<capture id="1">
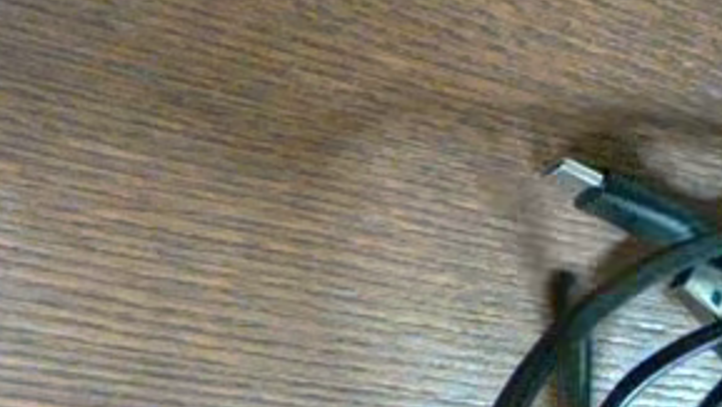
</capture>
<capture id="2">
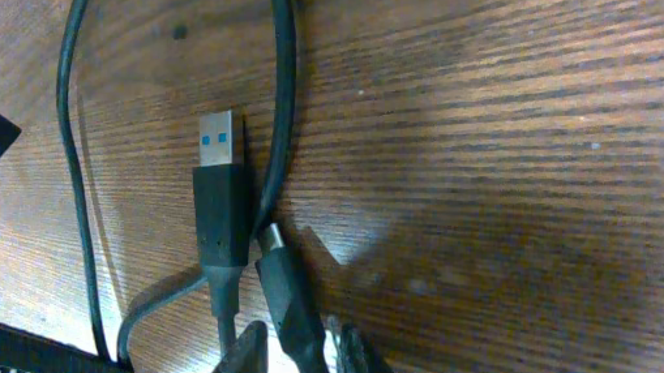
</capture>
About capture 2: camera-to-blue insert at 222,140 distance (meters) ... 0.10
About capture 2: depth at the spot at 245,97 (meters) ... 0.10
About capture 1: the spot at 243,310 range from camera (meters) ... 0.13
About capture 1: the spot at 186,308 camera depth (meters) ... 0.13
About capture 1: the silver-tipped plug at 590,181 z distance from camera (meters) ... 0.13
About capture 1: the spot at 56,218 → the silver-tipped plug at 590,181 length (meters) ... 0.08
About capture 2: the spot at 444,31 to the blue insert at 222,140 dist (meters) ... 0.06
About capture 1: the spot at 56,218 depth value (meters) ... 0.12
